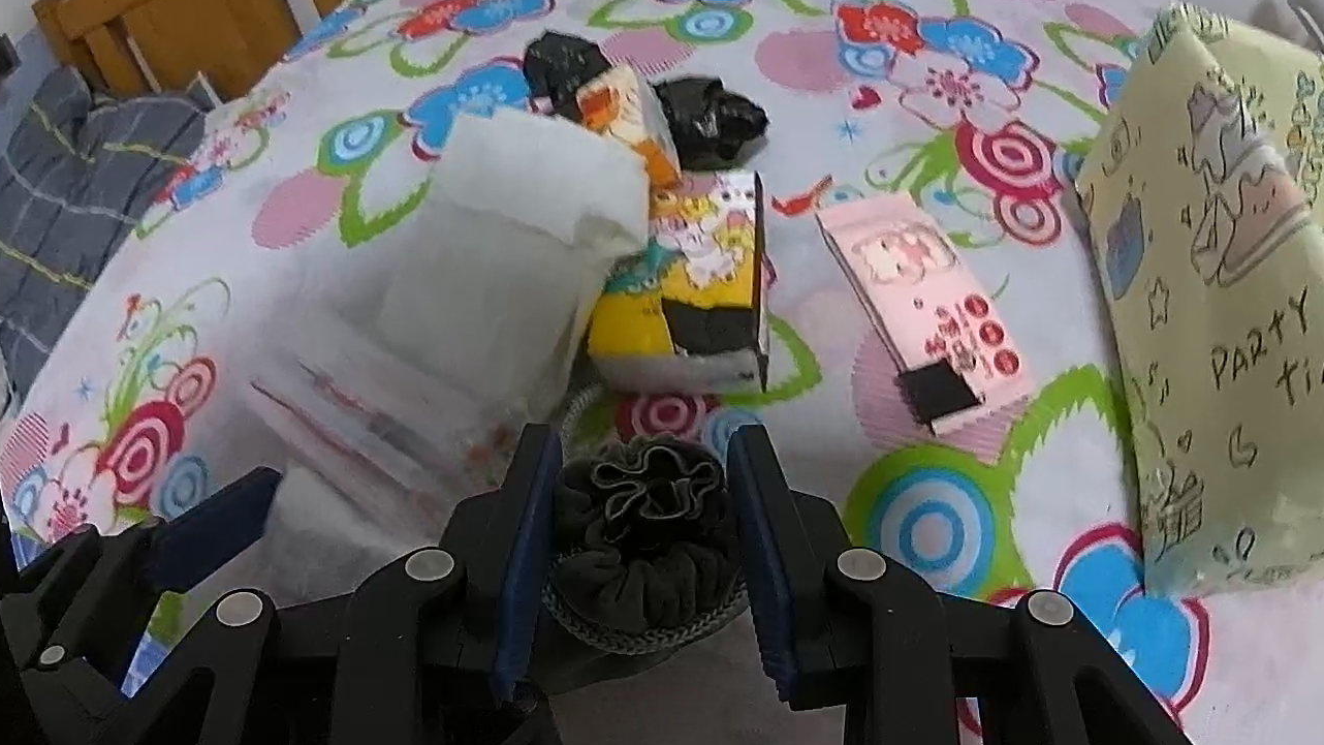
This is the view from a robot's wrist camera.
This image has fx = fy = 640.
Q: If you packed items into a bag while scanning the picture left to right, would the yellow cartoon tissue pack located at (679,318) go in after the pink packet located at (959,361)?
A: no
Q: If the pink packet located at (959,361) rolls and bumps the dark grey drawstring pouch, does the dark grey drawstring pouch get pushed right or left as the camera sees it?
A: left
Q: If a scanner read this picture from top to bottom, which of the yellow cartoon tissue pack or the dark grey drawstring pouch would get scanned first?
A: the yellow cartoon tissue pack
Q: Rotating the picture 90 degrees counterclockwise, which would sit farther right, the dark grey drawstring pouch or the yellow cartoon tissue pack?
A: the dark grey drawstring pouch
